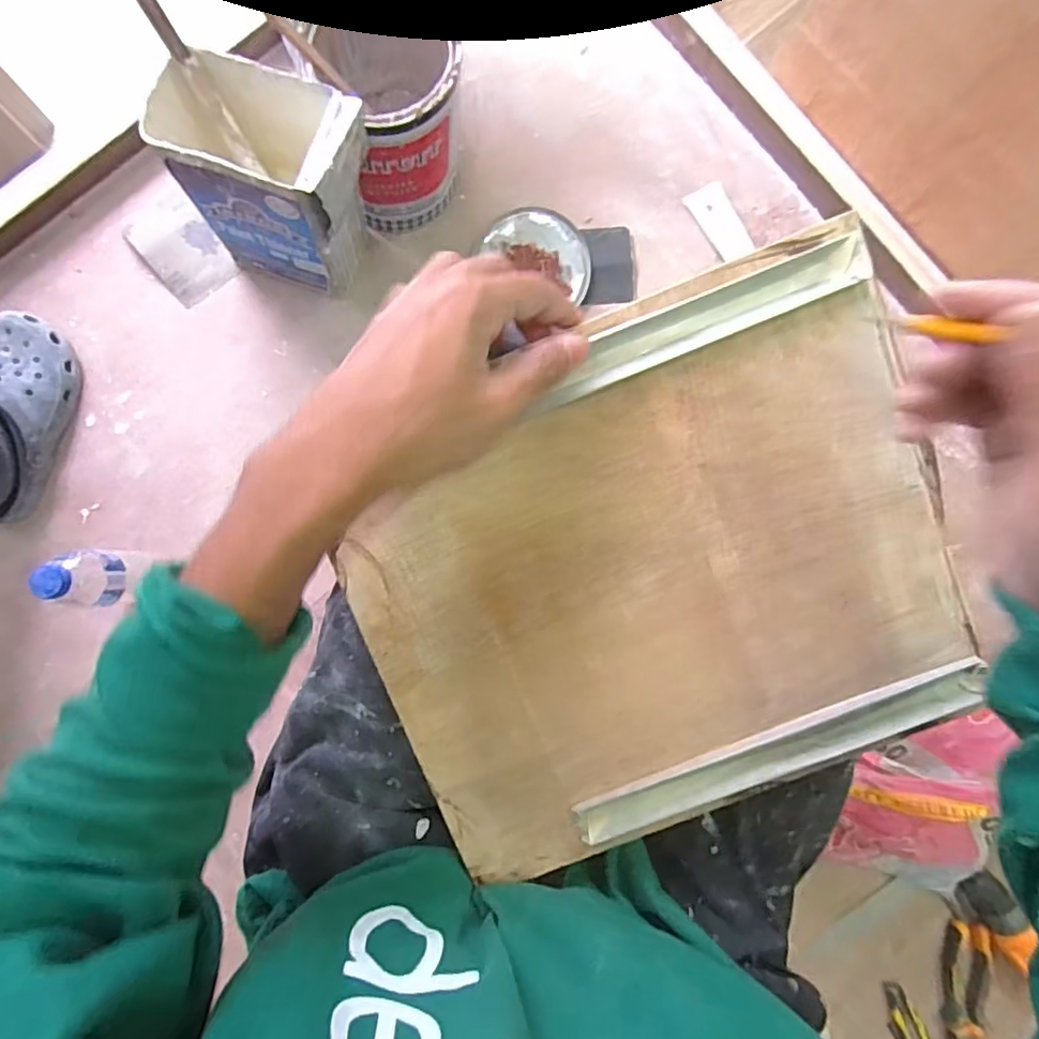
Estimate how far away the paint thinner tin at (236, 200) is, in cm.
65.3
